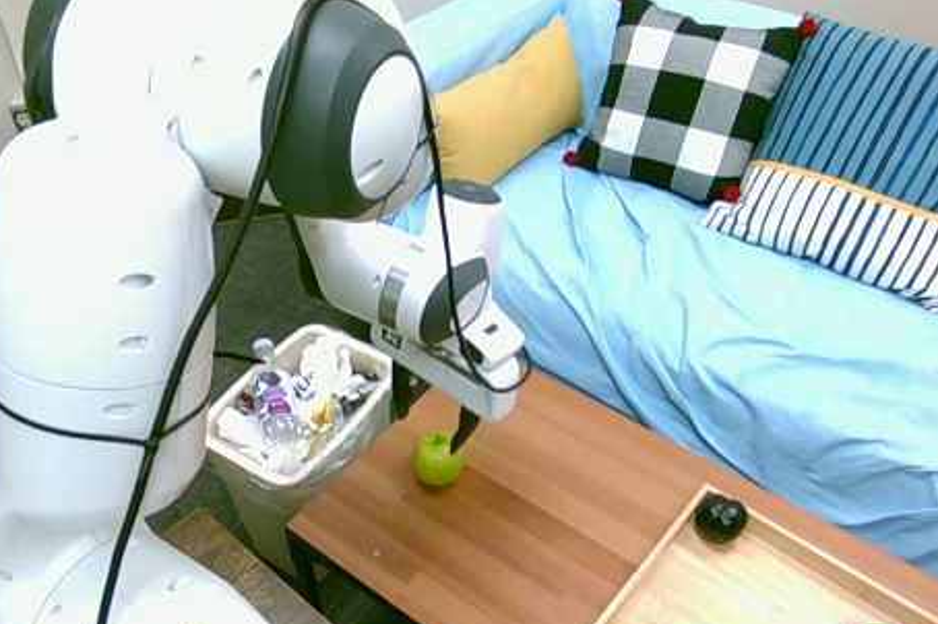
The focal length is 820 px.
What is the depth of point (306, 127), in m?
0.373
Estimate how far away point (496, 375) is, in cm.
90.4
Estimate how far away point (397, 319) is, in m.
0.790
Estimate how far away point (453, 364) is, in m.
0.949
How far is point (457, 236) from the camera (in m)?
0.796
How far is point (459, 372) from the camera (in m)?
0.945
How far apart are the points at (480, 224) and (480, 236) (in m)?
0.012
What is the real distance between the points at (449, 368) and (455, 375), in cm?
1.0
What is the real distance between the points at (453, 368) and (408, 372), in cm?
9.2
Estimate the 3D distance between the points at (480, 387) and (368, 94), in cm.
58.0
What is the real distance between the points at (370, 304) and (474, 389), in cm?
20.0
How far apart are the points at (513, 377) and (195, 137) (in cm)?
58.9
